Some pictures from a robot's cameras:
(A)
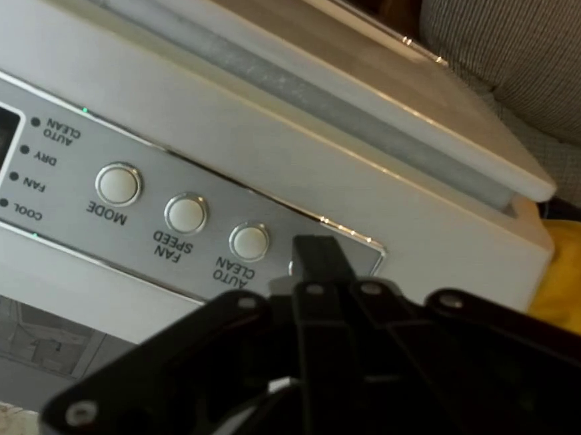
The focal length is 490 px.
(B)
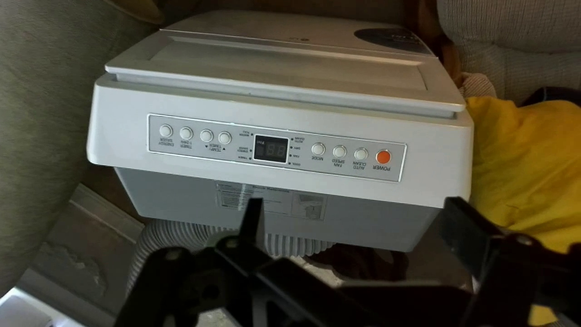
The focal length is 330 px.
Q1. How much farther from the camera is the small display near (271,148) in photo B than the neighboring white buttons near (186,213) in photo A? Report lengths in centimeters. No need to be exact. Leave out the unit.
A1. 23

